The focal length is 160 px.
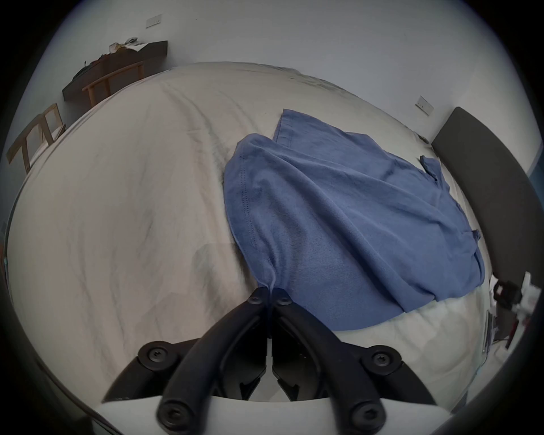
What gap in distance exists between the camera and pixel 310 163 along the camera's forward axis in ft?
0.595

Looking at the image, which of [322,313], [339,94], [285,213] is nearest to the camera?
[322,313]

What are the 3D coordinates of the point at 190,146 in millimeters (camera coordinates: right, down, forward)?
(-101, -88, 170)

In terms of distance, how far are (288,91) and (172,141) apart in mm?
410

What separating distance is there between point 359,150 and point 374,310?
26.0cm

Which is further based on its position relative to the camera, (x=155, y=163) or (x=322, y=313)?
(x=155, y=163)

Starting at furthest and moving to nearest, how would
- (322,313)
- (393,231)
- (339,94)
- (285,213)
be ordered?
(339,94)
(393,231)
(285,213)
(322,313)

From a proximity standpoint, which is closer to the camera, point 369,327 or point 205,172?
point 369,327

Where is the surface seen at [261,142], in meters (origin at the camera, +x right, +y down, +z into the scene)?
(-0.013, -0.092, 0.181)

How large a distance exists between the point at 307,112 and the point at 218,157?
26.0 centimetres

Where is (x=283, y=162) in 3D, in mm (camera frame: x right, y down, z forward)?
(12, -59, 163)

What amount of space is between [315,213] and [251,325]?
105mm

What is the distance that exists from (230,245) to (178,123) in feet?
0.728

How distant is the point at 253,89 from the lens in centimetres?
34.8

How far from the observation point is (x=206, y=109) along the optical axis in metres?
0.234

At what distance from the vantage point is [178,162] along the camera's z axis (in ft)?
0.500

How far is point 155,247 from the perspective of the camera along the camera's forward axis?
10.3cm

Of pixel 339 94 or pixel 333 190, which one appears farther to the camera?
pixel 339 94

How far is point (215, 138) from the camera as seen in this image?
18.5 centimetres

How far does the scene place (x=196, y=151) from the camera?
166 millimetres

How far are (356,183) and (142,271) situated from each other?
0.787 feet

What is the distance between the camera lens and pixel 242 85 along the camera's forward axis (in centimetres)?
35.8

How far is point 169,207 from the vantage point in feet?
0.405
